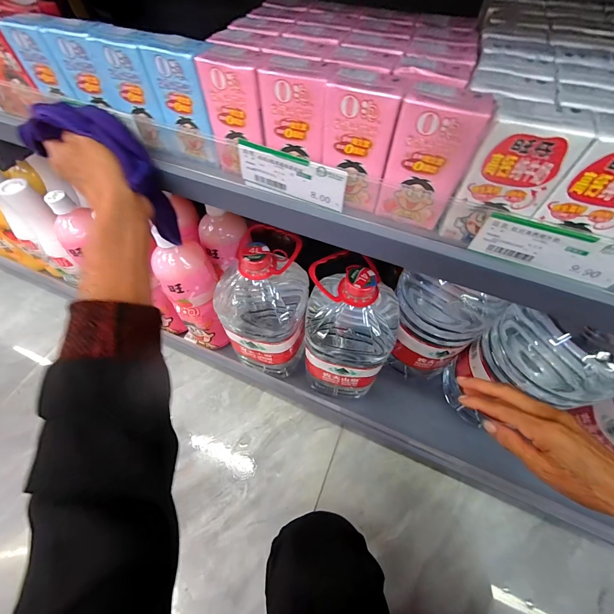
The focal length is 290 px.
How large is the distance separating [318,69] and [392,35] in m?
0.093

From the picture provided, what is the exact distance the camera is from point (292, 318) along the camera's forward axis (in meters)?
0.453

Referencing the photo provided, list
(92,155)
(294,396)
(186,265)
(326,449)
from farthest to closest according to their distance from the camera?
(326,449) > (294,396) > (186,265) > (92,155)

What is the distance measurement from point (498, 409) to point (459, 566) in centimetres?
49.0

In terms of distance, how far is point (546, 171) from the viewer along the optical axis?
170 mm

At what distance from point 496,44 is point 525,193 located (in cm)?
13.6

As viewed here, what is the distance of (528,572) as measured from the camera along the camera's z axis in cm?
57.0

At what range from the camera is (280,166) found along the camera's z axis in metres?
0.236

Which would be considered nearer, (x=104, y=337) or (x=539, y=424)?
(x=104, y=337)

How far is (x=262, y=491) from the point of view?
0.615 meters

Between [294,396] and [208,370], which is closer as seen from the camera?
[294,396]

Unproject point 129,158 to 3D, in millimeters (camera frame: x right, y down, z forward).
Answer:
(-163, -137, 264)

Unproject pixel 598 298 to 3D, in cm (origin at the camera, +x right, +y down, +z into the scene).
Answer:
(21.0, -0.6, 20.6)

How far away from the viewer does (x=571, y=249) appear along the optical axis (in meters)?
0.191

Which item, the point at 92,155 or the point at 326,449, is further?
the point at 326,449

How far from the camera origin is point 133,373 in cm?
22.5

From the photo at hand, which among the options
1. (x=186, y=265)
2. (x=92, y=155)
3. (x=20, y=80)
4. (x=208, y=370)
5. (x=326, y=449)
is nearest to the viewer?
(x=92, y=155)

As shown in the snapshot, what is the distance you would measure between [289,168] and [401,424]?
1.739 feet

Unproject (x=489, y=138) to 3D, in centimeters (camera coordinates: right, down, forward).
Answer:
(10.8, -9.9, 16.9)

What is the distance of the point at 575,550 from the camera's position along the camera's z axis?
0.571m

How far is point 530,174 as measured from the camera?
175 millimetres

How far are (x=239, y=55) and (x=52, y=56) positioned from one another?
185mm

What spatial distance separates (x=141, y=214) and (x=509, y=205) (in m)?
0.303
